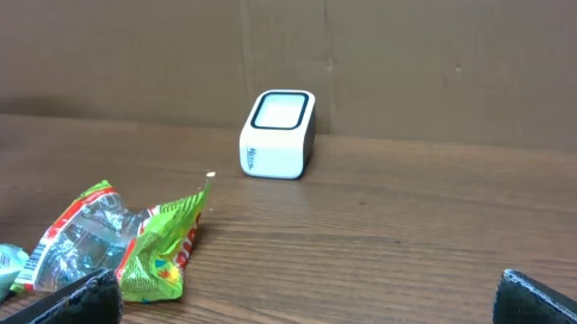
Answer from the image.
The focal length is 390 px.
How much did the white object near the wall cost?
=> I can't tell its price from the photo.
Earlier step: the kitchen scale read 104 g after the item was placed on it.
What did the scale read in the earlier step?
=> The scale read 104 g.
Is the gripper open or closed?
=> It is open.
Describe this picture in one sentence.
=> A small white device with a dark-edged panel on top and a crumpled, colourful plastic wrapper sit on a brown wood-grain surface in front of a plain brown wall, with dark gripper tips at the lower corners.
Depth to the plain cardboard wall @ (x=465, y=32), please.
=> 522 millimetres
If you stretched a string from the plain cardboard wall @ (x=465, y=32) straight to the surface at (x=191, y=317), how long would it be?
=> 491 millimetres
